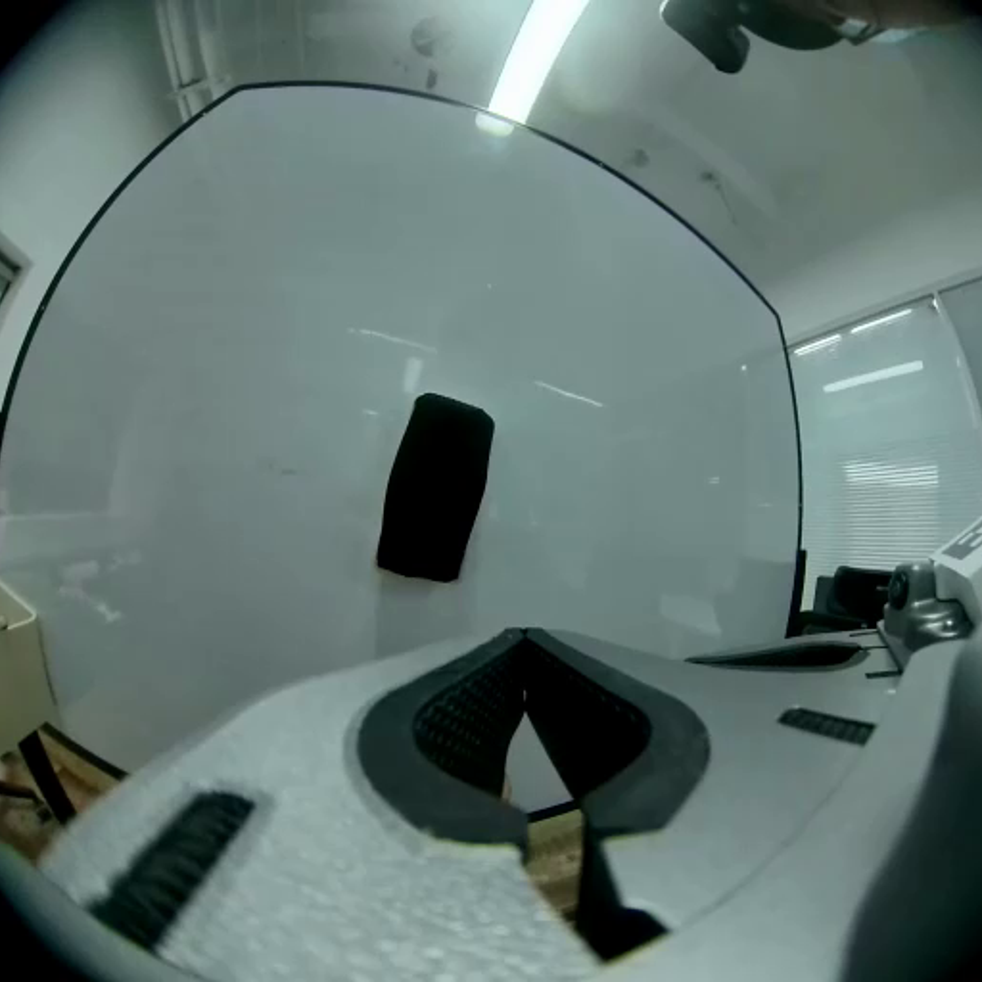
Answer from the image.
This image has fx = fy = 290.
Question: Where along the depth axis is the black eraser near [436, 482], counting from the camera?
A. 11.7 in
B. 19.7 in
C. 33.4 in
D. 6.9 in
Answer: D. 6.9 in

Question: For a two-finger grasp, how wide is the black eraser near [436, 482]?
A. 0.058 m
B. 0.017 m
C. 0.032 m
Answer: A. 0.058 m

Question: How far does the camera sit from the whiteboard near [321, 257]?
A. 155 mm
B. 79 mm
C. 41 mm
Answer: A. 155 mm

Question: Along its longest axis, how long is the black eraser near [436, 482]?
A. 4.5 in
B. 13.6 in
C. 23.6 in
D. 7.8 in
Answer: A. 4.5 in

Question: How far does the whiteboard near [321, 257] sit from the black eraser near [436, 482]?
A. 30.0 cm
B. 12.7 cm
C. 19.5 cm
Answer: C. 19.5 cm

